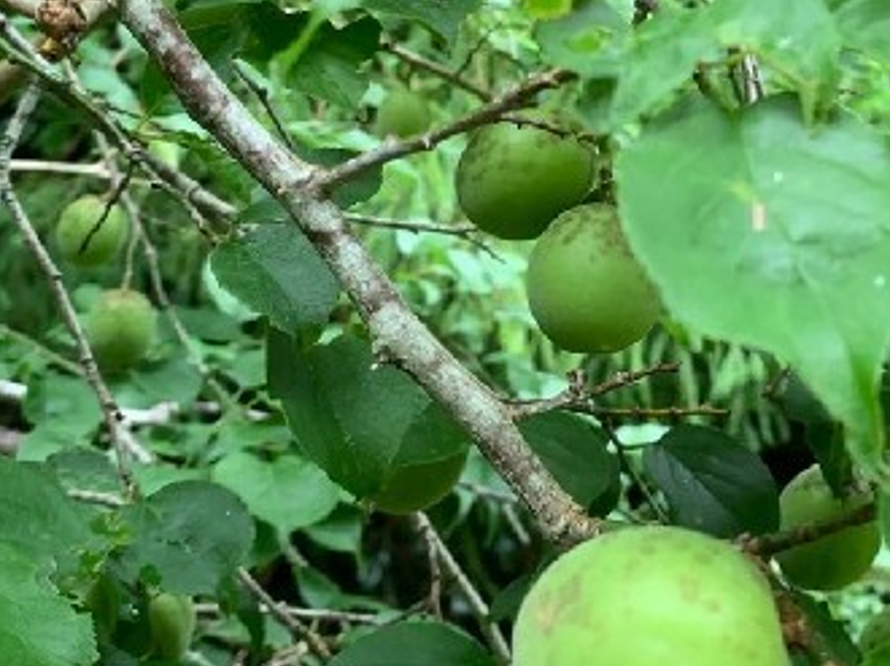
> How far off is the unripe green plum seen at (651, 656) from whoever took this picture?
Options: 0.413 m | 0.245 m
0.413 m
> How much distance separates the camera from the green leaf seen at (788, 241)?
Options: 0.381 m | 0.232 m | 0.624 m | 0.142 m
0.381 m
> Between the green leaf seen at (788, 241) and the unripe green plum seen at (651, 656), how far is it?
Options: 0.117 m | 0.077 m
0.077 m
